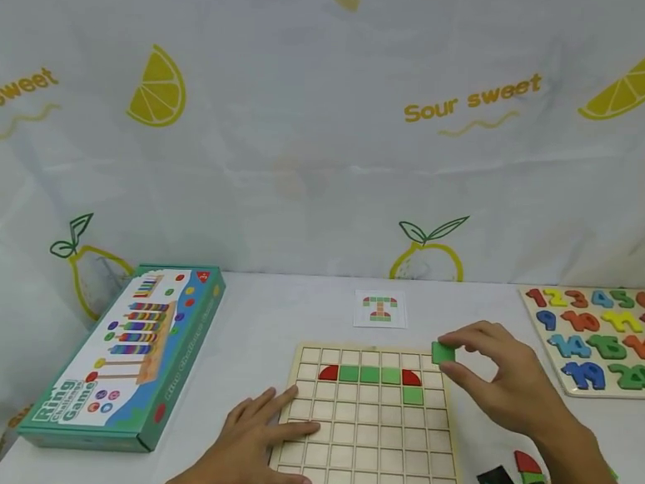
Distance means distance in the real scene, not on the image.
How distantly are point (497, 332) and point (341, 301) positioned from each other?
32.0cm

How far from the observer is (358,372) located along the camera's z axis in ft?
1.793

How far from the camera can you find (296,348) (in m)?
0.585

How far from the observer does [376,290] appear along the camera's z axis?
0.689 meters

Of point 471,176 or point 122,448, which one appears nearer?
point 122,448

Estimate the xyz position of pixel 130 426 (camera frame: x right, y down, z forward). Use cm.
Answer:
(-22.0, 23.6, 45.9)

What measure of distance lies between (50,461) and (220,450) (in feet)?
0.668

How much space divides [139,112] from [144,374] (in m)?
0.381

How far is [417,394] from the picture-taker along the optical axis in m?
0.513

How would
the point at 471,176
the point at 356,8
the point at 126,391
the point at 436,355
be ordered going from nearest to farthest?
1. the point at 436,355
2. the point at 356,8
3. the point at 126,391
4. the point at 471,176

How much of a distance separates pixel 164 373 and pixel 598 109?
0.691 m

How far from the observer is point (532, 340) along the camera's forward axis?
575 mm

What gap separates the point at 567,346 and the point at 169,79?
67.9 cm

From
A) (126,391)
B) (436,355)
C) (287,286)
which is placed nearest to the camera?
(436,355)

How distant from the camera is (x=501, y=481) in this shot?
0.332 m

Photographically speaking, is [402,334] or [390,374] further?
[402,334]

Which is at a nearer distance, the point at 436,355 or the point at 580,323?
the point at 436,355

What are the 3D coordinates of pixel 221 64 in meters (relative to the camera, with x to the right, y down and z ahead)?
(-0.121, -0.237, 0.482)

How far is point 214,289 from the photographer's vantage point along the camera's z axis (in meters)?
0.660

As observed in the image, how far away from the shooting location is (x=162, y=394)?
49.9 cm

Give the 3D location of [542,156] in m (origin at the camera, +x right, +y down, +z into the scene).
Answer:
(0.312, -0.134, 0.535)

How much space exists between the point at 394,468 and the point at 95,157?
1.988 feet

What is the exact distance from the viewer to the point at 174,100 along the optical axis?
0.510m
